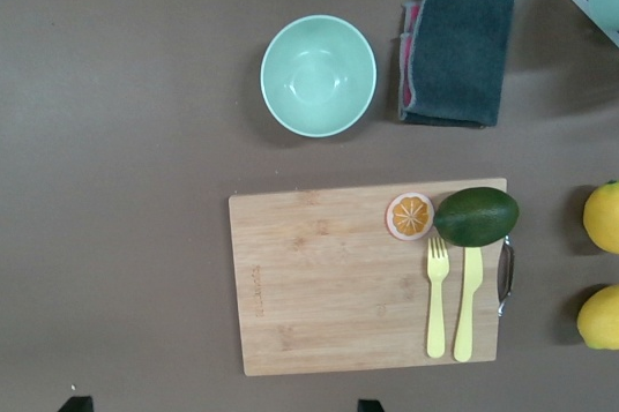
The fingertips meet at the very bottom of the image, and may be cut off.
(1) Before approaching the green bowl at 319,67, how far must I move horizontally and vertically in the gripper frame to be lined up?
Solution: 8.1 cm to the right; 22.0 cm up.
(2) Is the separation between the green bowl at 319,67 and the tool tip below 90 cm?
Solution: Yes.
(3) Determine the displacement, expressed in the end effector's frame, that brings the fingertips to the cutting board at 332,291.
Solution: 10.5 cm to the right; 4.1 cm down; 39.3 cm forward.
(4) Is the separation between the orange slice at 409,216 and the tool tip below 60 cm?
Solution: Yes.
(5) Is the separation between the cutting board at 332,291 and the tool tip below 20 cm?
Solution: No.
